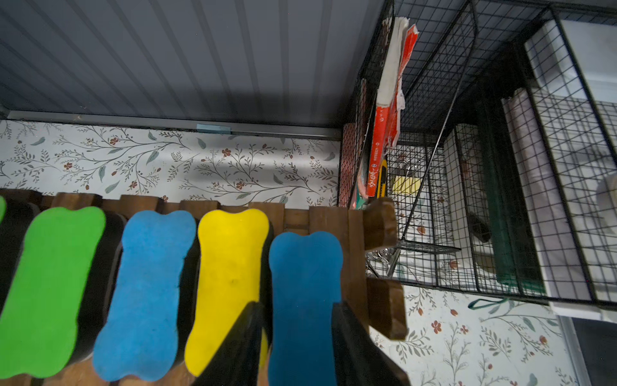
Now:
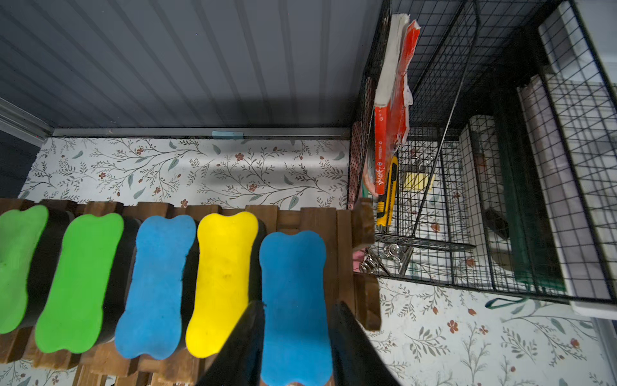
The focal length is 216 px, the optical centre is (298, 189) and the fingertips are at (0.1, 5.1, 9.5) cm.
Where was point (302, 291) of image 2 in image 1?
[317, 297]
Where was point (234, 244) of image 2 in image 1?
[242, 245]
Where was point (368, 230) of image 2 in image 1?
[390, 232]
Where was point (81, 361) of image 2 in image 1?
[44, 383]
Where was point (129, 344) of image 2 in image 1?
[111, 363]
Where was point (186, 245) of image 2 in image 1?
[184, 246]
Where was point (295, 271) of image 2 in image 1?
[309, 276]
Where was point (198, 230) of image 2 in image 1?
[199, 228]
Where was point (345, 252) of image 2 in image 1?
[357, 254]
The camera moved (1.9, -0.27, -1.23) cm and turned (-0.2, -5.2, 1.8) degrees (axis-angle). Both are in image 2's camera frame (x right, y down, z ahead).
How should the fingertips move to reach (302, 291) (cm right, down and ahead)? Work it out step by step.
Match in image 1: (317, 297)
Lens distortion: small
Corrected for the turn = (317, 297) rotated by (0.2, 5.2, -1.8) degrees = (340, 296)
Parallax in x = 340 − 302 = 38 px
Pixels from centre = 340 − 298 = 42 px
Depth = (focal length × move right − pixels from centre × move ahead) ÷ parallax = (216 × 1.9 − 42 × (-1.23)) ÷ 38 = (410.4 − (-51.66)) ÷ 38 = 462.06 ÷ 38 = 12.2 cm
Right of the camera ≈ 0.2 cm
Down from the camera ≈ 5.4 cm
From the fingertips = (right, down, depth) − fingertips = (0.2, 5.4, 12.2) − (0.1, 5.1, 9.5) = (0.1, 0.3, 2.7) cm
Between the fingers? no
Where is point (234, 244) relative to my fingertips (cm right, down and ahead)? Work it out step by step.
Match in image 1: (242, 245)
Lens distortion: small
Corrected for the turn = (242, 245) rotated by (0.2, 5.2, -1.8) degrees = (264, 245)
Parallax in x = 264 − 234 = 30 px
Pixels from centre = 264 − 298 = -34 px
Depth = (focal length × move right − pixels from centre × move ahead) ÷ parallax = (216 × 1.9 − (-34) × (-1.23)) ÷ 30 = (410.4 − 41.82) ÷ 30 = 368.58 ÷ 30 = 12.3 cm
Right of the camera ≈ -3.6 cm
Down from the camera ≈ 2.9 cm
From the fingertips = (right, down, depth) − fingertips = (-3.6, 2.9, 12.3) − (0.1, 5.1, 9.5) = (-3.7, -2.2, 2.8) cm
Between the fingers? no
